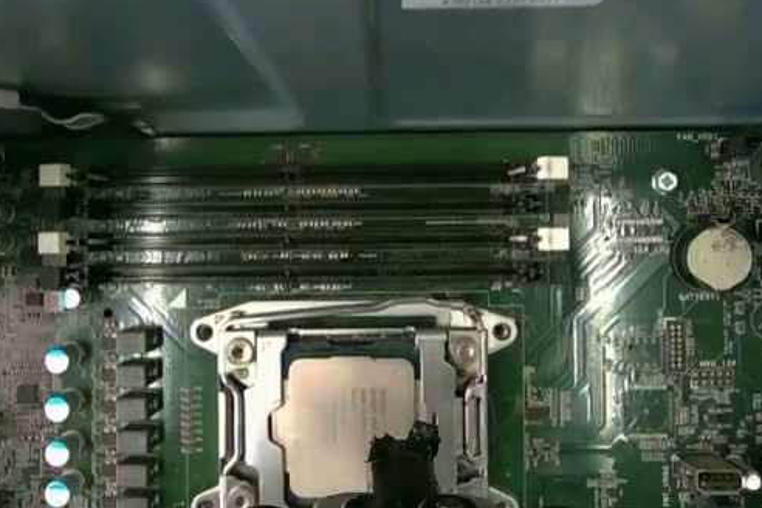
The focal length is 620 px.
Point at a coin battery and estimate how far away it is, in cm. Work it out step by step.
Position in the image: (716, 254)
Endpoints: (674, 257), (753, 257)
Size in the image = 753 - 674 = 79 px
Real size ≈ 2.3 cm
Depth = focal length × real size / size in the image = 620 × 2.3 / 79 = 18.1 cm
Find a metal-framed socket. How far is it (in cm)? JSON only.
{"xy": [228, 420], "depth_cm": 19.2}
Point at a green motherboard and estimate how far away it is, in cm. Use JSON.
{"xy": [612, 355], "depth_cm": 19.4}
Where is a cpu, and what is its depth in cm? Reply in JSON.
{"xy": [341, 420], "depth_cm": 18.8}
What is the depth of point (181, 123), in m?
0.19
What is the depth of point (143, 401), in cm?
19.1
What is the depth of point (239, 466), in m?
0.19
